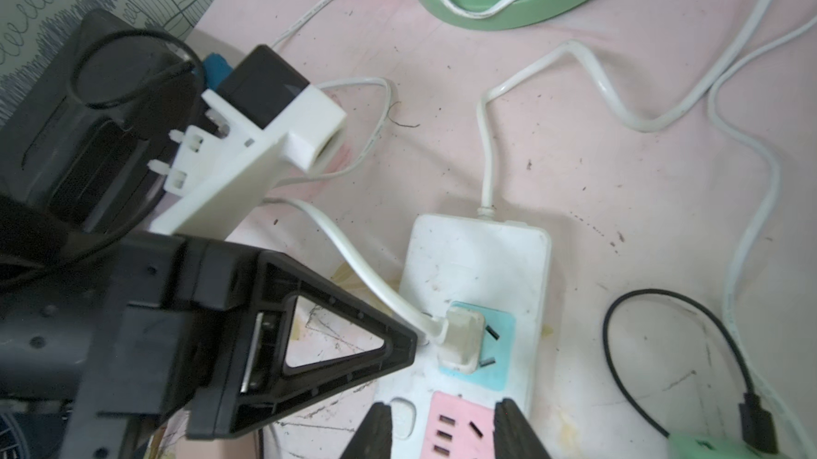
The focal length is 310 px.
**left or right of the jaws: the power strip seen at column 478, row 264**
right

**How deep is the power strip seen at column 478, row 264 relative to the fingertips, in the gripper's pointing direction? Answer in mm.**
approx. 78 millimeters

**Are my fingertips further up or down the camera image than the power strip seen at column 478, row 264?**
down

